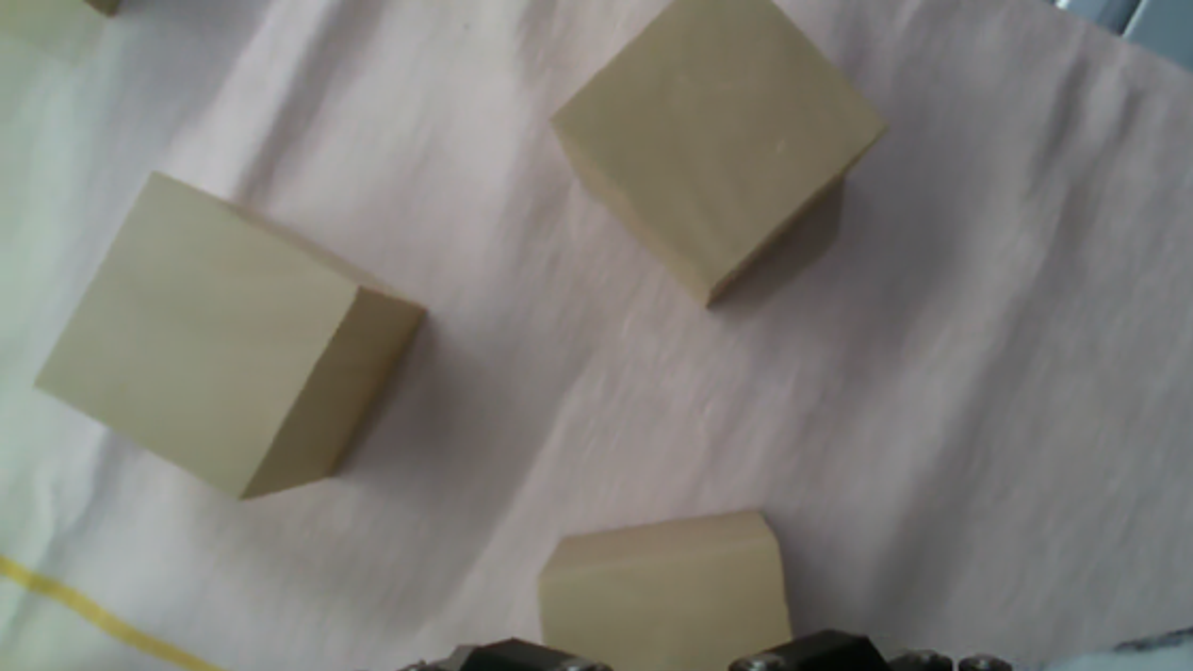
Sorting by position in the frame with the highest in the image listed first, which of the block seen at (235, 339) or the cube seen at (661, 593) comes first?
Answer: The block
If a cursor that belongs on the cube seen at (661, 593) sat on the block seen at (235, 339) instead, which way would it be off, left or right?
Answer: Left
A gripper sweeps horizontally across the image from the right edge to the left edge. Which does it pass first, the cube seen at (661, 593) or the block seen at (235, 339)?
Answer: The cube
